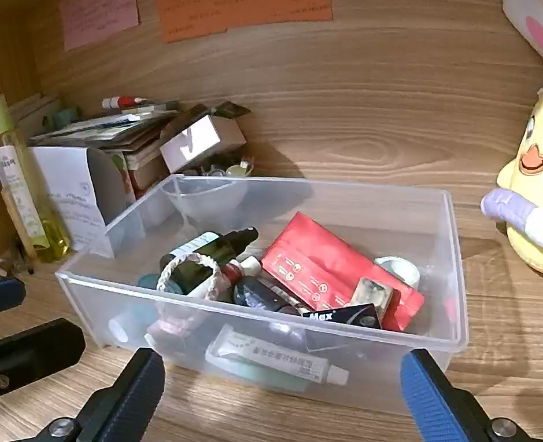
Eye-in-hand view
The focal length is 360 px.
Along the optical axis, what's the offset from the spot at (x=344, y=349) to the spot at (x=18, y=106)?
Answer: Something like 262mm.
From this vantage point, how far off is the spot at (x=110, y=174)?
Answer: I'd estimate 354mm.
Report the depth value at the spot at (x=176, y=398).
Answer: It's roughly 209mm from the lens.
Estimate the camera's range to the spot at (x=58, y=289).
Answer: Somewhere near 335mm.
I want to know how far the spot at (x=533, y=404) is from the camera.
Answer: It's roughly 157mm from the lens.
